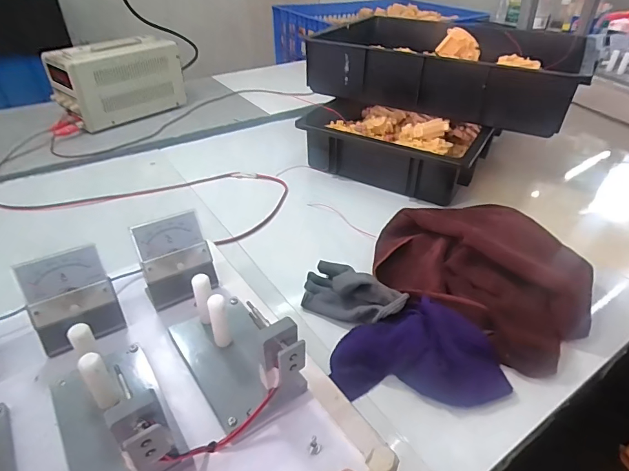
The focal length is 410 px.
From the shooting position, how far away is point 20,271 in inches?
12.93

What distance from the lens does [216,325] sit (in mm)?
329

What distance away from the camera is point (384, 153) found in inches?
26.16

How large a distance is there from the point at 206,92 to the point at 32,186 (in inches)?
19.53

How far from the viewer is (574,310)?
438 mm

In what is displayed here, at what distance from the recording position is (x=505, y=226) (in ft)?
1.758

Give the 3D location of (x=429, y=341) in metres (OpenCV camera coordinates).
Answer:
(0.113, 0.104, 0.399)

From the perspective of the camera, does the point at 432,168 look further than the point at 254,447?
Yes

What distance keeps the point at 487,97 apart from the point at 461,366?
1.483 ft

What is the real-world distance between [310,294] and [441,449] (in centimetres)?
21.2

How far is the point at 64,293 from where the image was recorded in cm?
34.0

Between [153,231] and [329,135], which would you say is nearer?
[153,231]

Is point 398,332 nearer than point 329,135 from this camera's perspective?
Yes

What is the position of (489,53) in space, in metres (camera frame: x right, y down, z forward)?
(0.381, -0.395, 0.885)

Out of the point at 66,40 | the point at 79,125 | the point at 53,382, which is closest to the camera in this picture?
the point at 53,382

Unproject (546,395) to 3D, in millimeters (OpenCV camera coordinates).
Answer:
(229, 158, 404)

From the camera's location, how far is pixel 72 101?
2.730 feet

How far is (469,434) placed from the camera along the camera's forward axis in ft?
1.227

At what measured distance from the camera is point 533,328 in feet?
1.435

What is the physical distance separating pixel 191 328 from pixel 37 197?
479mm

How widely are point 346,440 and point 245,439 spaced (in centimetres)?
7.3

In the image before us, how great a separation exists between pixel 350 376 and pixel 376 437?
10.5 centimetres

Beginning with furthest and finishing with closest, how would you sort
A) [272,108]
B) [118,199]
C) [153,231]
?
[272,108]
[118,199]
[153,231]
